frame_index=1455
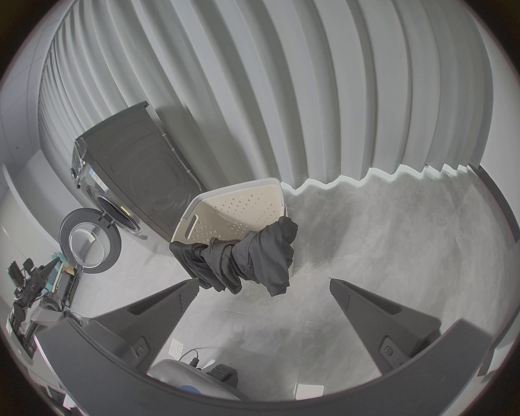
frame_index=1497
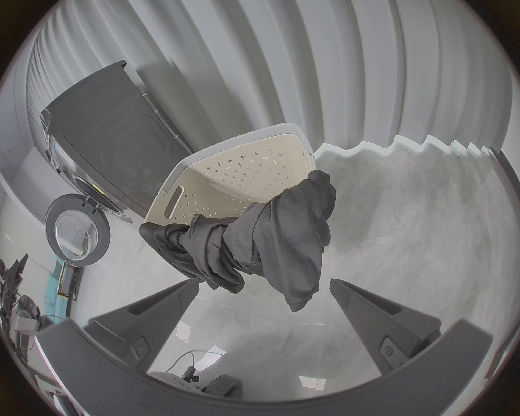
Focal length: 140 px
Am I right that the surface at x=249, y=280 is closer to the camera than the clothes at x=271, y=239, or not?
nope
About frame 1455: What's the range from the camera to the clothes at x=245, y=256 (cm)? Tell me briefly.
The depth is 32.2 cm.
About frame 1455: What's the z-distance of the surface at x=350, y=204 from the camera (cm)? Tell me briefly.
It's about 71.0 cm away.
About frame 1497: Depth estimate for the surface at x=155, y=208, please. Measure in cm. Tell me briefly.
It's 32.5 cm away.
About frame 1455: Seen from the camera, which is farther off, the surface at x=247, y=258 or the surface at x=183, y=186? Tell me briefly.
It's the surface at x=183, y=186.
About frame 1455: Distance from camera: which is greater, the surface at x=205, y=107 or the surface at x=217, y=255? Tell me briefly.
The surface at x=205, y=107, I'd say.
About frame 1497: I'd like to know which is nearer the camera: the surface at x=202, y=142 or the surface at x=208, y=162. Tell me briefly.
Pretty sure it's the surface at x=208, y=162.
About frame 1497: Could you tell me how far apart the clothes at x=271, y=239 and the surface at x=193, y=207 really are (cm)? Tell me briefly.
That's roughly 37.4 cm.
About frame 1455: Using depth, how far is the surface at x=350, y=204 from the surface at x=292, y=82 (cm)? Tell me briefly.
Close to 69.5 cm.
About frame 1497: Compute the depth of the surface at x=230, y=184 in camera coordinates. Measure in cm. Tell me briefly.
About 47.2 cm.
